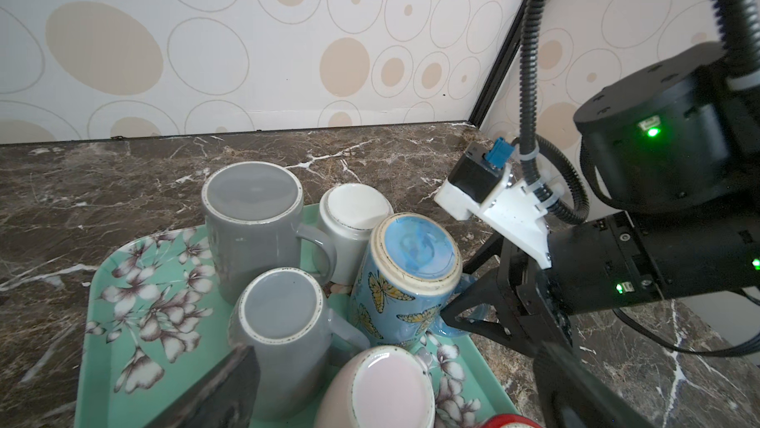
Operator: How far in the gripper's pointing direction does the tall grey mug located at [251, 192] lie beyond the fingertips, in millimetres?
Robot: around 149mm
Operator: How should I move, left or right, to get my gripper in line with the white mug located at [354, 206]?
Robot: left
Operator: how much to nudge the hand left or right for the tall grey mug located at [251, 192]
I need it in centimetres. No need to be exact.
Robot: 12cm to the left
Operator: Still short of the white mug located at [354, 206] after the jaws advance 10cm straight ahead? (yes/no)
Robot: yes
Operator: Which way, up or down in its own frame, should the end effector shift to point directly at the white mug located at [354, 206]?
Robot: down
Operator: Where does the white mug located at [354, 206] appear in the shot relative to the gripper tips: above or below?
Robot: above
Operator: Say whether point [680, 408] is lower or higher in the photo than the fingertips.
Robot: lower
